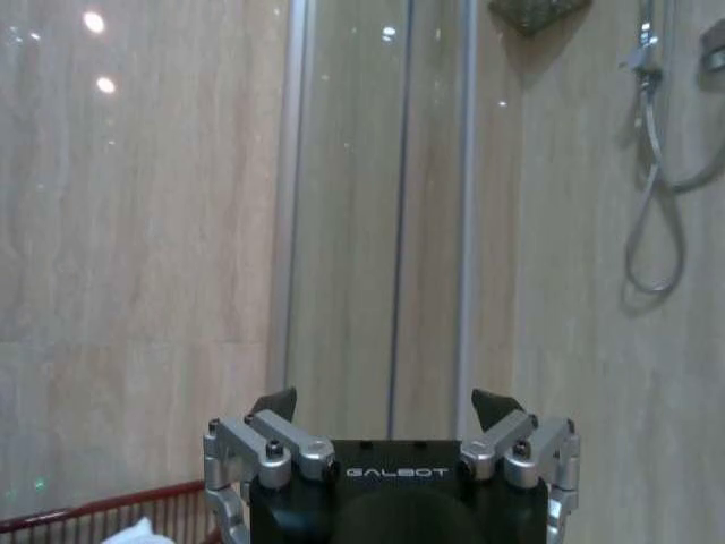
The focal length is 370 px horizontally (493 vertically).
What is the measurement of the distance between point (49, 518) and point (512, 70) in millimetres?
1462

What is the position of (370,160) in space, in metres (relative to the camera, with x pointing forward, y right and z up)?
(0.819, 0.008, 0.194)

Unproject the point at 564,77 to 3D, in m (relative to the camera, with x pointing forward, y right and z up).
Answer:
(1.163, 0.624, 0.473)

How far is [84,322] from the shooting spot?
620mm

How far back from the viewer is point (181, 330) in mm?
701

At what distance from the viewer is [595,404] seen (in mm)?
1029

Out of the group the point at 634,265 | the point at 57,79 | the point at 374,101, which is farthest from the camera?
the point at 634,265

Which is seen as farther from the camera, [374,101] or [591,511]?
[591,511]

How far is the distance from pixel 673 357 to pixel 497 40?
0.861m

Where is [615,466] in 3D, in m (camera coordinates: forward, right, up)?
(0.979, 0.663, -0.380)

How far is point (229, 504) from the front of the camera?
167 millimetres

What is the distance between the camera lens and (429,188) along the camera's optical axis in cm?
104.0

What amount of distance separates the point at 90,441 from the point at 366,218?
1.925ft

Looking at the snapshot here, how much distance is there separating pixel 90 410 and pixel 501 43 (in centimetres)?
133.5

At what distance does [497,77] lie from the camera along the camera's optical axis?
1214 mm

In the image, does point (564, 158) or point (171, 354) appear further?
point (564, 158)

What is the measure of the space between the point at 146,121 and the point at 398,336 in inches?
25.97

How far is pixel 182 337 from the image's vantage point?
2.303 ft

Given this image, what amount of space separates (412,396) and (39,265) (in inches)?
32.19

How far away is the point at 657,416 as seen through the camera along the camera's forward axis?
91.5cm

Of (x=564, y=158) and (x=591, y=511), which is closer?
(x=591, y=511)

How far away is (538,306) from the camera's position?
117.9 centimetres

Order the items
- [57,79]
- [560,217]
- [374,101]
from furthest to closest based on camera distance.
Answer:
[560,217] → [374,101] → [57,79]
